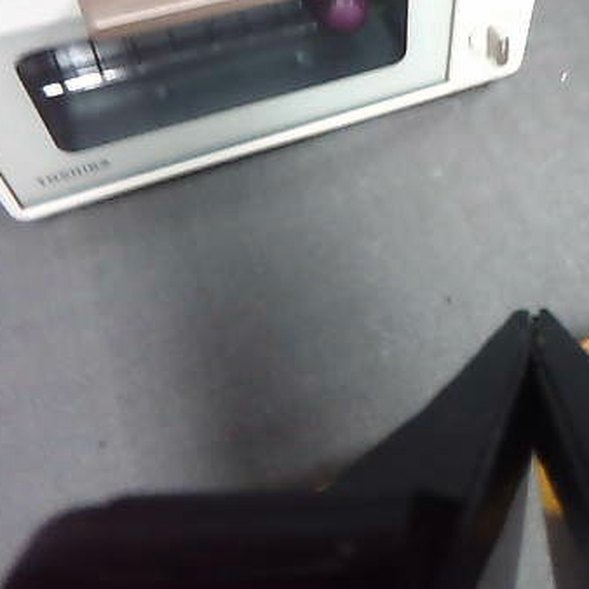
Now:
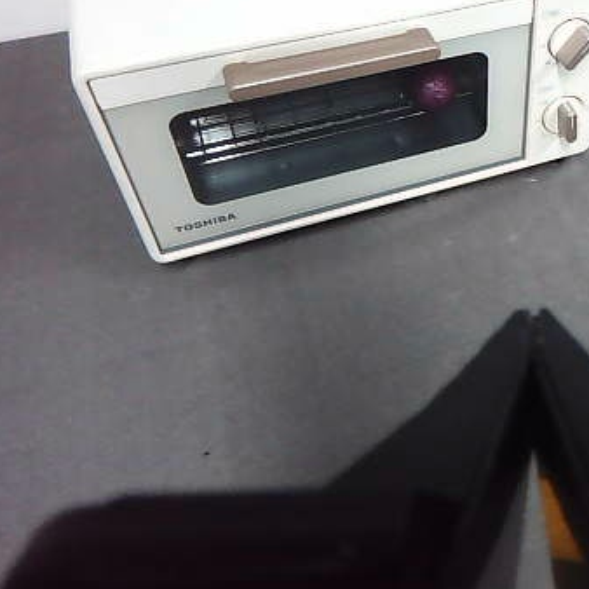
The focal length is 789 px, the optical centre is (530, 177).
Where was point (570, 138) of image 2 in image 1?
[501, 61]
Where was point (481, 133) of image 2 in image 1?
[401, 56]
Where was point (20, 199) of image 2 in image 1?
out of view
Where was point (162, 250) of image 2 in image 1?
[23, 205]
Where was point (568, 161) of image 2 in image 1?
[496, 82]
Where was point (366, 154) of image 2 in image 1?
[265, 85]
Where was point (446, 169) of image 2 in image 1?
[361, 98]
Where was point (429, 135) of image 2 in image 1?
[340, 60]
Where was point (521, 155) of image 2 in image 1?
[445, 79]
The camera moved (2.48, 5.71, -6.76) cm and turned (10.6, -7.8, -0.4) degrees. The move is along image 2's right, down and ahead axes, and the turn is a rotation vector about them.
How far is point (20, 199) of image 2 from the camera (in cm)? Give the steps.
Same point in image 1: out of view, so can't triangulate
Depth by eye ≈ 67.9 cm
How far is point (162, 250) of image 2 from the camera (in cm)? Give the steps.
Same point in image 1: (23, 205)
Lens distortion: small
Corrected for the turn = (23, 205) rotated by (-10.6, 7.8, 0.4) degrees = (154, 343)
Disparity in y = 343 − 250 = 93 px
Pixels from centre = 343 − 177 = 166 px
Depth = (focal length × move down − pixels from centre × move ahead) ÷ disparity = (789 × 5.71 − 166 × (-6.76)) ÷ 93 = (4505.19 − (-1122.16)) ÷ 93 = 5627.35 ÷ 93 = 60.5 cm
